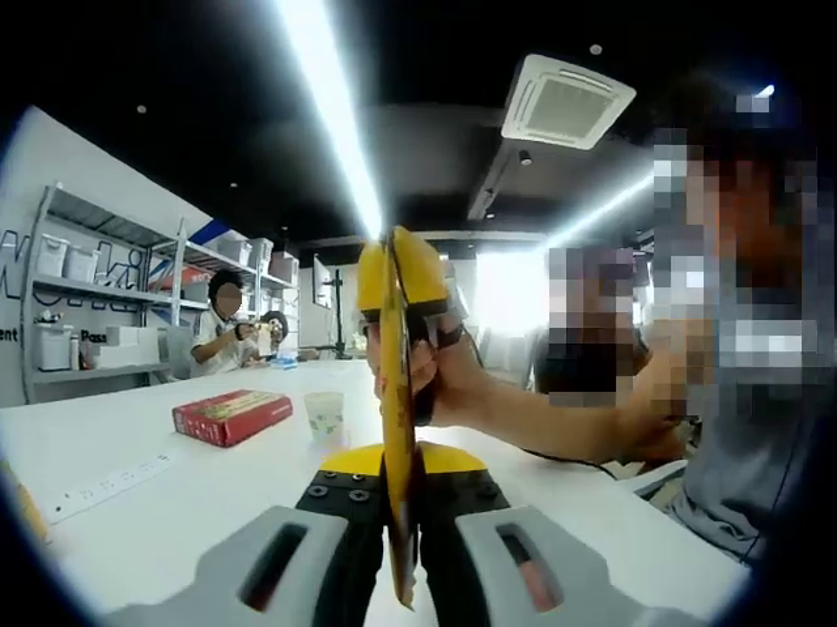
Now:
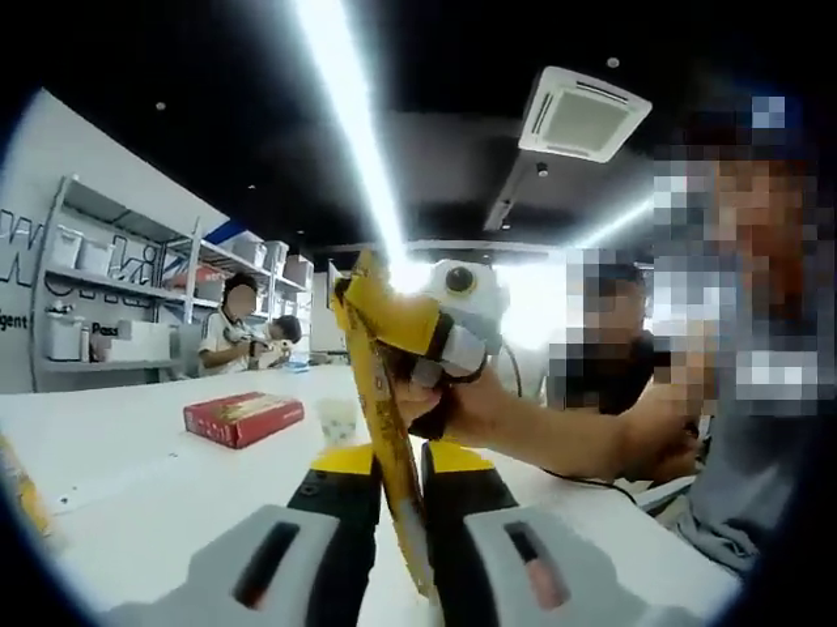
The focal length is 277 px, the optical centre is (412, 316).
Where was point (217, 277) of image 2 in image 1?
[203, 278]
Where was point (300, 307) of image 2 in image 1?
[286, 304]
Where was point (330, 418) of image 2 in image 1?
[317, 412]
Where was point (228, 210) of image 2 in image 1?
[211, 211]
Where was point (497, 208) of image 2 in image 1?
[481, 197]
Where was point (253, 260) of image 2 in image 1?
[238, 259]
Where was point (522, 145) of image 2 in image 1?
[505, 134]
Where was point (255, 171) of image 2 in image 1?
[237, 170]
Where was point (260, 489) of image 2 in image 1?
[252, 487]
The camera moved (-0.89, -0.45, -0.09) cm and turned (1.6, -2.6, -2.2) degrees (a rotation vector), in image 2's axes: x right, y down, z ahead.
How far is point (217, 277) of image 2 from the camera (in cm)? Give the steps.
Match in image 1: (203, 278)
Lens distortion: too large to triangulate
Estimated depth ~ 275.5 cm
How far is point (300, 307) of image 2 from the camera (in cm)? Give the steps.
Match in image 1: (286, 304)
Lens distortion: too large to triangulate
Estimated depth ~ 449.1 cm
